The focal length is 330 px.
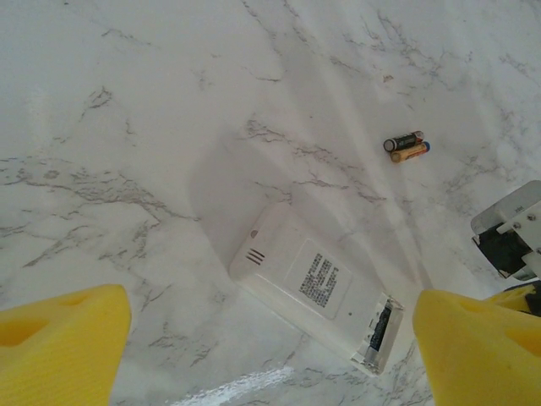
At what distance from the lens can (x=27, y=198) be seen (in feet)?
0.47

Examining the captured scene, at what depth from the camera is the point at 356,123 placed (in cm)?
25.3

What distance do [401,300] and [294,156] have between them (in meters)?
0.14

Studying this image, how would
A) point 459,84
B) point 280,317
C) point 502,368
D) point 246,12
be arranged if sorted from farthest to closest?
point 459,84 > point 246,12 > point 280,317 > point 502,368

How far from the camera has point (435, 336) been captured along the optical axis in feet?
0.28

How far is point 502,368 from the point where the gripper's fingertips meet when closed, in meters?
0.06

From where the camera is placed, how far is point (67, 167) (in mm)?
153

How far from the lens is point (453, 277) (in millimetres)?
285

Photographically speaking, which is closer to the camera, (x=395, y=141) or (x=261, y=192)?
(x=261, y=192)

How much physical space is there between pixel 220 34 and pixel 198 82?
3.8 centimetres

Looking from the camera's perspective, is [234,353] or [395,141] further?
[395,141]

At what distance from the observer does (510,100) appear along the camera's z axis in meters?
0.39

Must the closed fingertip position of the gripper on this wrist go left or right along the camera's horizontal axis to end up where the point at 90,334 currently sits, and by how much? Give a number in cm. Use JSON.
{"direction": "left", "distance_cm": 4.3}

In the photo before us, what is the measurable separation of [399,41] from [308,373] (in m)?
0.28

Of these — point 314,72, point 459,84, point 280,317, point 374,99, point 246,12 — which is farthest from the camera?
point 459,84

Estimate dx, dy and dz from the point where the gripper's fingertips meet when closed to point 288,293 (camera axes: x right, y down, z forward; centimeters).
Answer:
(1.0, 2.0, 8.6)

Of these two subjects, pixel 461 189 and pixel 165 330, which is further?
pixel 461 189

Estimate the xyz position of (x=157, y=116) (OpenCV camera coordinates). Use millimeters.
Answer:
(-60, -46, 178)

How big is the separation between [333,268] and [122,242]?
0.12 m

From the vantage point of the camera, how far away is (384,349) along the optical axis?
21.7 cm

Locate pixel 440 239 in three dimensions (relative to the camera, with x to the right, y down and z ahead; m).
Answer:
(0.148, 0.033, 0.284)

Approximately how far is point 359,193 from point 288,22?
133 millimetres

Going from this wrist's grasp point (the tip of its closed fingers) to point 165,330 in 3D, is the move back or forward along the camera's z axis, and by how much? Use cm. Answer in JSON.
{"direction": "forward", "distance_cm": 6.9}

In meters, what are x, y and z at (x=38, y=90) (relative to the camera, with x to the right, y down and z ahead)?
(-0.107, -0.052, 0.152)

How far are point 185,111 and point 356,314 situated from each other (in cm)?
15.7

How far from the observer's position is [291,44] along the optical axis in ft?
0.77

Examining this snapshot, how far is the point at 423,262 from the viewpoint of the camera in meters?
0.27
